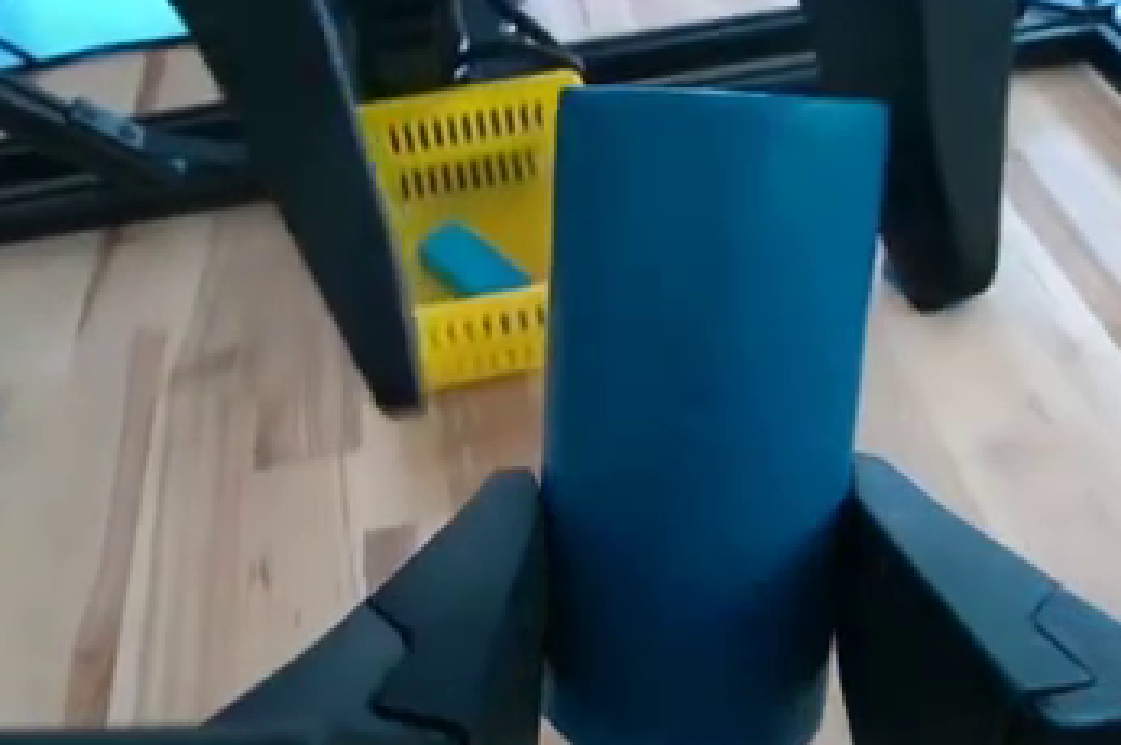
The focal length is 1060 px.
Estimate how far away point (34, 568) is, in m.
0.394
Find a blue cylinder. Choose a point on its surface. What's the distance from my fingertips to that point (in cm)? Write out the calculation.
Where the fingertips would meet: pixel (683, 512), depth ≈ 10.9 cm
Blue cylinder: pixel (720, 183), depth ≈ 8.6 cm
Ahead = object depth − fingertip depth = 8.6 − 10.9 = -2.3 cm
Right of the fingertips ≈ 0.1 cm
Down from the fingertips ≈ -3.1 cm
Straight-line distance = √(ahead² + right² + down²) = √((-2.3)² + 0.1² + (-3.1)²) = 3.9 cm
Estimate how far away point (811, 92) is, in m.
0.566
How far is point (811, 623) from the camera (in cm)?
9.0
